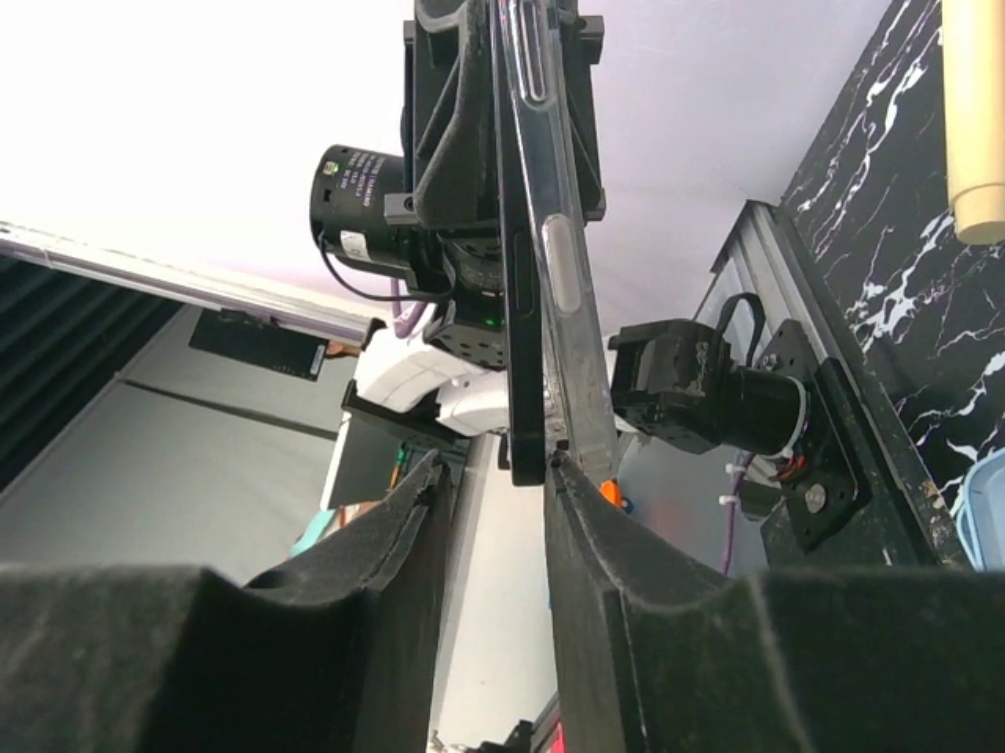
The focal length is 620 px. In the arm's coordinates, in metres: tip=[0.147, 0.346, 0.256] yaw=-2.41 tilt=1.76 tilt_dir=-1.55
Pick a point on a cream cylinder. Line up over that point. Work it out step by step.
Cream cylinder: pixel (964, 35)
Where the gripper would land: (517, 470)
Offset right in the image ~ 0.254 m
Offset up in the image ~ 0.222 m
Image right, in the arm's axes = (cos(yaw), sin(yaw)) = (cos(-2.41), sin(-2.41)) = (-0.744, -0.668)
Image up, in the arm's axes = (-sin(yaw), cos(yaw)) = (0.668, -0.744)
Move = offset right * image right + offset up * image up = 0.254 * (-0.744, -0.668) + 0.222 * (0.668, -0.744) = (-0.041, -0.335) m
Target = tip + move = (0.147, 0.346) + (-0.041, -0.335) = (0.106, 0.011) m
Length of the move = sqrt((-0.041)**2 + (-0.335)**2) = 0.337 m
Lined up before moving (within 0.02 m)? 0.337 >= 0.02, so no
